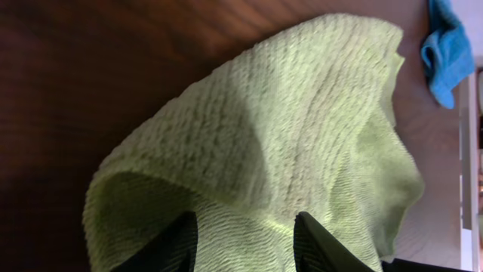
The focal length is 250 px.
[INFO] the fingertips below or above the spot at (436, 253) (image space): Above
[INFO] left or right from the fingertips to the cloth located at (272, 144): Right
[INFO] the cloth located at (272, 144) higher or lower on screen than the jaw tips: Higher
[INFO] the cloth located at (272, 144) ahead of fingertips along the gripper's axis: 4 cm
